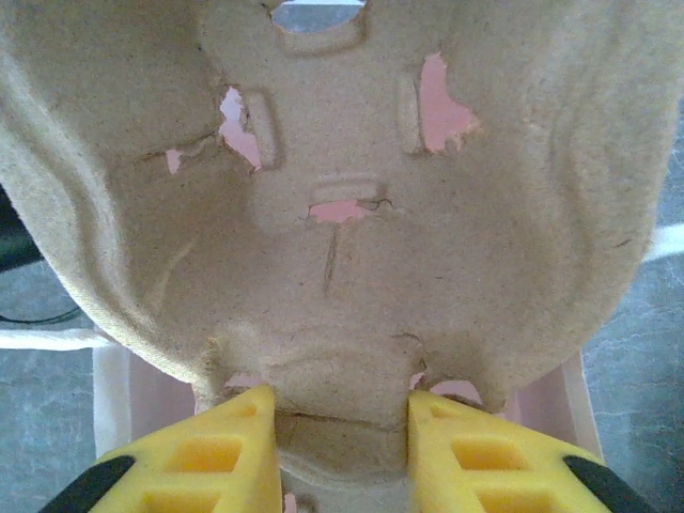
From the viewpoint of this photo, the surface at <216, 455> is 7 cm away.
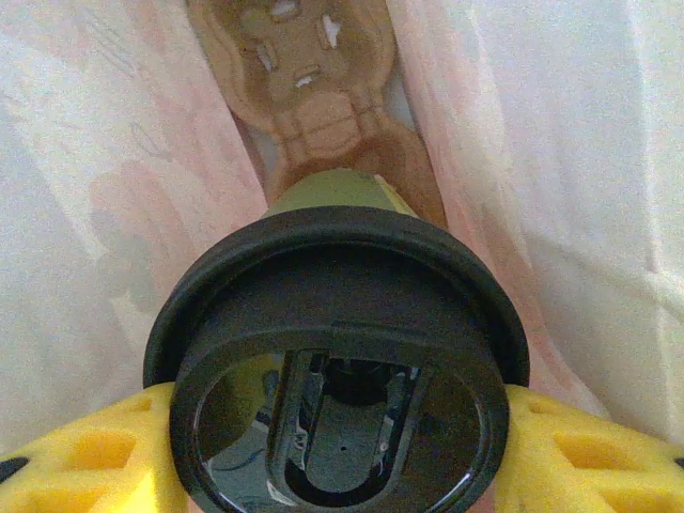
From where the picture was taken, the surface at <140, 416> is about 8 cm away.
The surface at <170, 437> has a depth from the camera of 8 cm.
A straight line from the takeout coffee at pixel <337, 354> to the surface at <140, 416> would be 4 cm long.
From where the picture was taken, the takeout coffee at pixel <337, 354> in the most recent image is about 7 cm away.
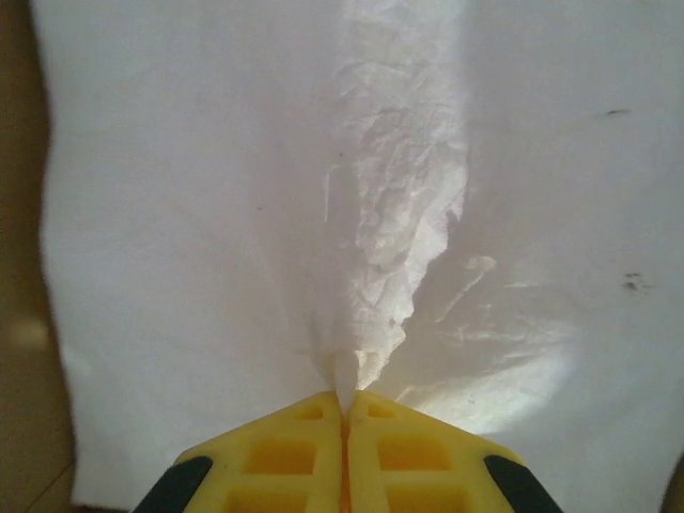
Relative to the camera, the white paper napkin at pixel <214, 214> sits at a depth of 12 cm.
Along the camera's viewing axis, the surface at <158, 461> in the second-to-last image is 7 cm out.
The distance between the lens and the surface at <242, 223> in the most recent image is 12 cm.
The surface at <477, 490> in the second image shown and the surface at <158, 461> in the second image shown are 6 cm apart.
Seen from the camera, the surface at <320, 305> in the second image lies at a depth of 7 cm.
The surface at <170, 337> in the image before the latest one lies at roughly 9 cm from the camera.
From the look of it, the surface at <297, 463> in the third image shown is 7 cm from the camera.
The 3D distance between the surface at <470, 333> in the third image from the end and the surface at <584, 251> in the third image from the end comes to 3 cm.
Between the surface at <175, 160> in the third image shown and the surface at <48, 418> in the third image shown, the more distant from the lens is the surface at <48, 418> in the third image shown.
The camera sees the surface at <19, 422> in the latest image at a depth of 13 cm.
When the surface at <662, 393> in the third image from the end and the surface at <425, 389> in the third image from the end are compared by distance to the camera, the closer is the surface at <425, 389> in the third image from the end.
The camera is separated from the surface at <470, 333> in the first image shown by 9 cm.
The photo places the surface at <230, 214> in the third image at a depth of 12 cm.
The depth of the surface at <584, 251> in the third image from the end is 7 cm.
